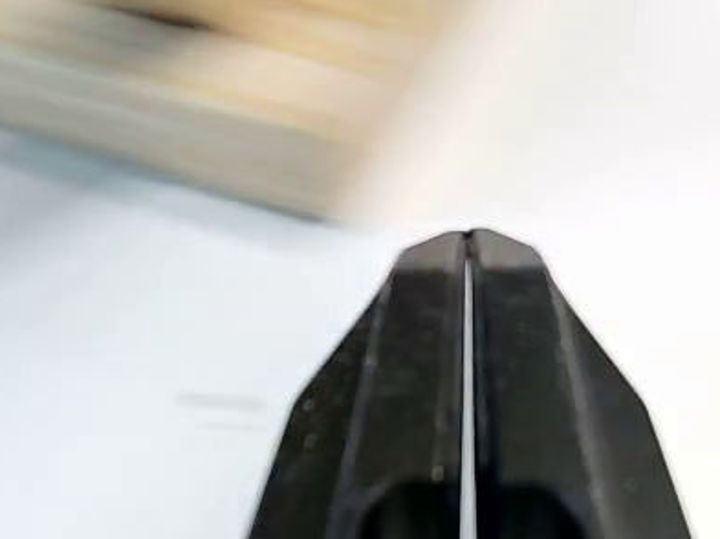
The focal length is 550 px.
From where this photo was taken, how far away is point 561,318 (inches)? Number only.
2.6
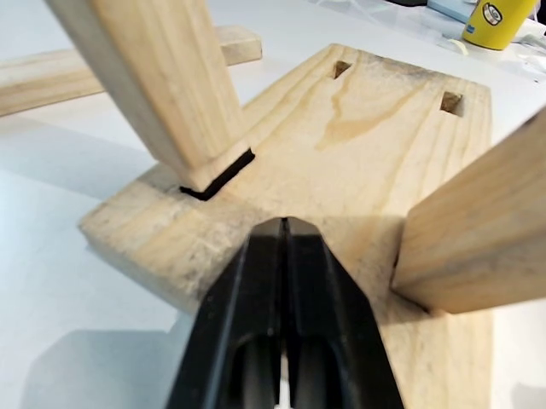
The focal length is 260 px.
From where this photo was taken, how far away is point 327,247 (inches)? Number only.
3.1
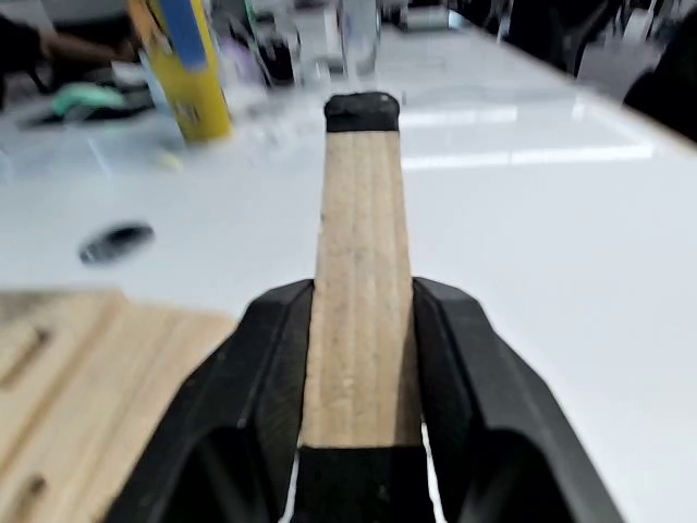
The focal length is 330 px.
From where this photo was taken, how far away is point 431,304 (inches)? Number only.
3.0
